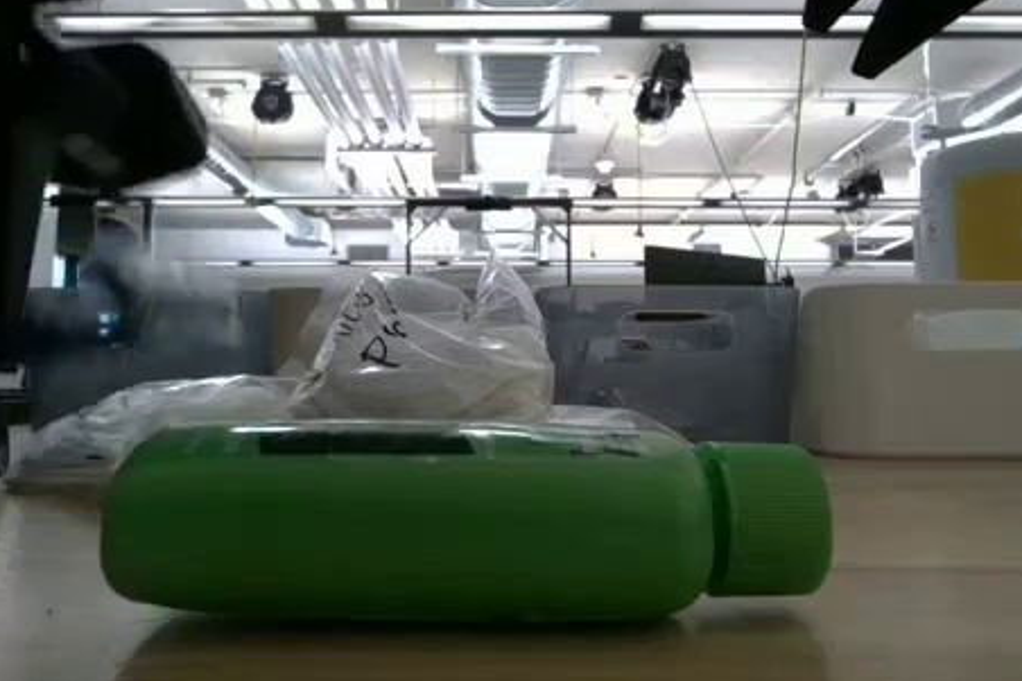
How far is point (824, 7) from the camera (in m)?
0.287
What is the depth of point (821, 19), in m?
0.288
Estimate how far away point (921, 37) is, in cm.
31.9
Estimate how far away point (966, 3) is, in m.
0.313
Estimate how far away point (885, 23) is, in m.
0.328
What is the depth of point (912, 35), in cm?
31.9
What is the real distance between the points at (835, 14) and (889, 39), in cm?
5.8
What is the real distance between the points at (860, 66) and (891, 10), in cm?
2.7
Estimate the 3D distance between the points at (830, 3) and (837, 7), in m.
0.003
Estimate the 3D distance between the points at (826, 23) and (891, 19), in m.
0.063
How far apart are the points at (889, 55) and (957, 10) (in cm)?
3.0
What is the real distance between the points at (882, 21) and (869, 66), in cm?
2.1
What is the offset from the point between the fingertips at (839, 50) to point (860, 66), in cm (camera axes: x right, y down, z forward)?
1.8, 0.0, 1.9
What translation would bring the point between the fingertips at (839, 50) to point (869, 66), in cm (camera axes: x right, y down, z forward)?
2.1, 0.1, 1.7
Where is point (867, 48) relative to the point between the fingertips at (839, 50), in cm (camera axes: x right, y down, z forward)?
2.1, -0.7, 1.8
